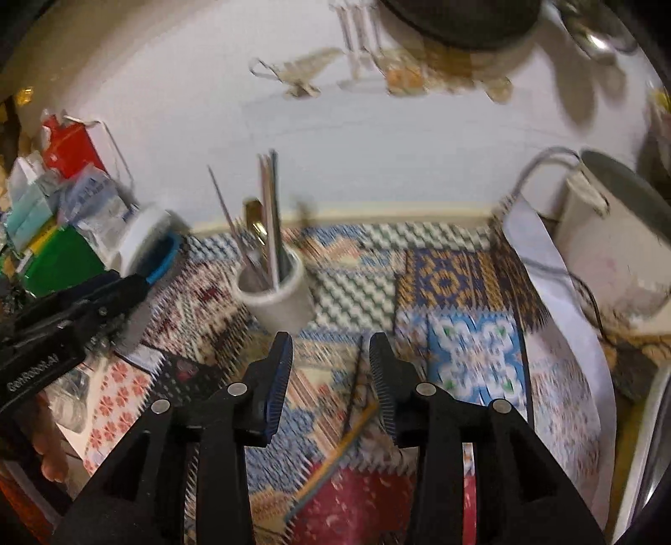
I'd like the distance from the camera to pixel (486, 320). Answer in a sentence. Along the camera's viewing axis, pixel (486, 320) is 11.8 inches out.
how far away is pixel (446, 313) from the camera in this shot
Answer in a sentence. Looking through the camera, pixel (446, 313) is about 12.6 inches away.
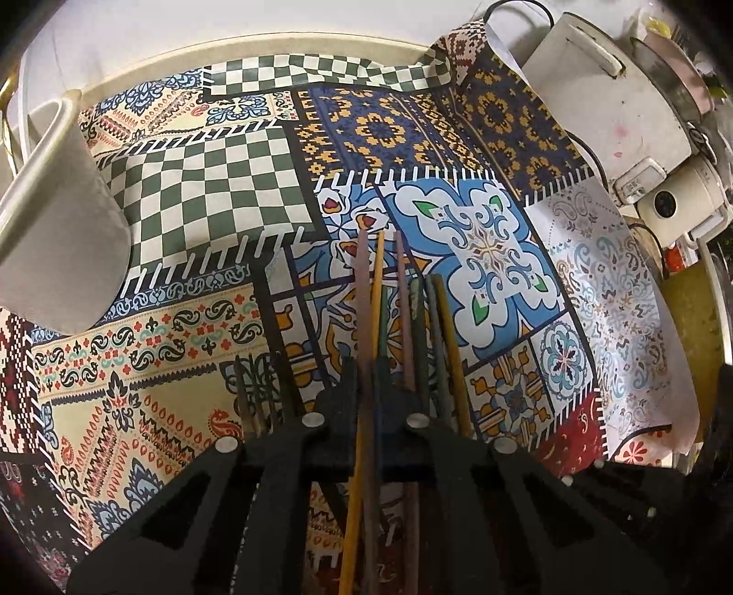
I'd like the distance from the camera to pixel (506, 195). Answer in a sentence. Along the camera's viewing axis, pixel (506, 195) is 8.6 inches out.
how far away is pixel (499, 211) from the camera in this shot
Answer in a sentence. Looking through the camera, pixel (499, 211) is about 8.1 inches away.
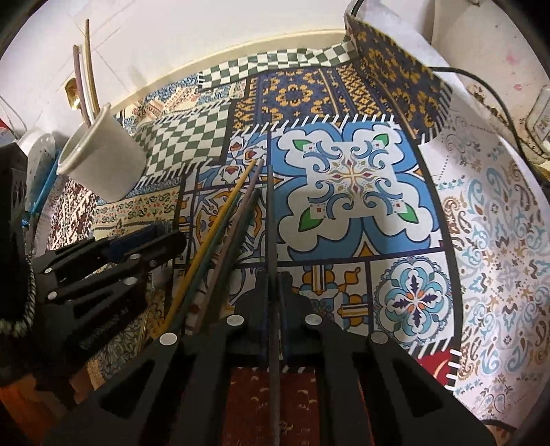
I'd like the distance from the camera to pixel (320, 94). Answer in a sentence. Along the camera's viewing axis, pixel (320, 94) is 7.8 inches out.
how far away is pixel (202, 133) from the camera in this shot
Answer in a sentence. Looking through the camera, pixel (202, 133) is about 8.4 inches away.
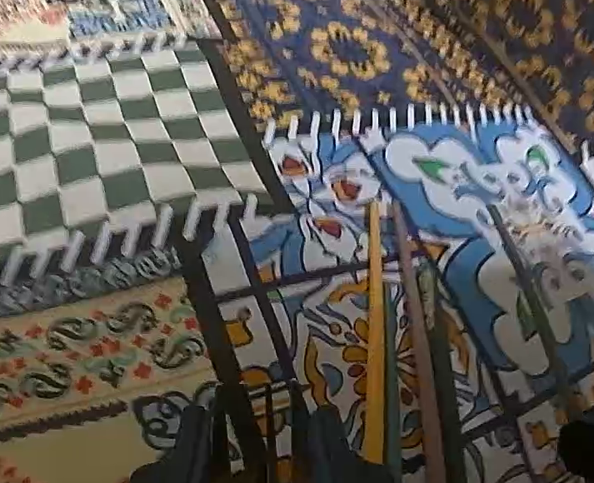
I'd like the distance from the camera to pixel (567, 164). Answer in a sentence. Along the camera's viewing axis, pixel (567, 164) is 10.0 inches out.
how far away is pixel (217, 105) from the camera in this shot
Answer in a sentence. Looking through the camera, pixel (217, 105) is about 8.1 inches away.
